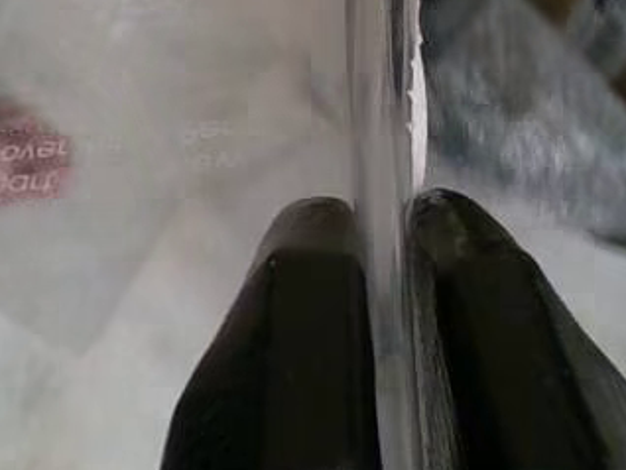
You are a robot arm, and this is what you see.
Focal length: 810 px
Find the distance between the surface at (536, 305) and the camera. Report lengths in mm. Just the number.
71
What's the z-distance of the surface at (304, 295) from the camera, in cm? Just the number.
7
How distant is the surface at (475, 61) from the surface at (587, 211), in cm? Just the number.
9
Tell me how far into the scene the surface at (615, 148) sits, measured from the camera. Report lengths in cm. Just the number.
37
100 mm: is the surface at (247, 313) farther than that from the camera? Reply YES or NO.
NO
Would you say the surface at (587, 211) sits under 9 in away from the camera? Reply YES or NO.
NO
